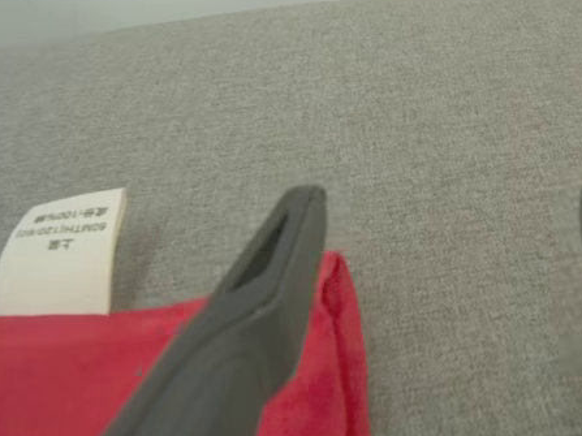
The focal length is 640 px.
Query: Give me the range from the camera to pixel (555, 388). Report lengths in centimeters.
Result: about 13.3 cm
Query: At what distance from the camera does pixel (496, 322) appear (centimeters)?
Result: about 14.8 cm
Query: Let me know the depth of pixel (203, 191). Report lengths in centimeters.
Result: about 20.8 cm
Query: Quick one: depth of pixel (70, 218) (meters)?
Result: about 0.184 m
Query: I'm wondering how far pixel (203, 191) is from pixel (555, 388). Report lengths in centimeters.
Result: about 12.1 cm
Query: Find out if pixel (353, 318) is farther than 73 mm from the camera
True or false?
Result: true
